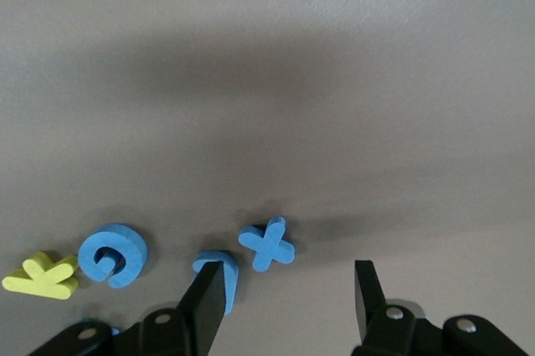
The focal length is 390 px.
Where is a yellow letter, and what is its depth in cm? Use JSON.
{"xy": [40, 276], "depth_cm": 19.4}
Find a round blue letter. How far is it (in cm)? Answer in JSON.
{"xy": [114, 254], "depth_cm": 19.7}
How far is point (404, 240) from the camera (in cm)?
20.4
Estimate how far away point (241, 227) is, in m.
0.198
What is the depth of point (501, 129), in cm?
18.9
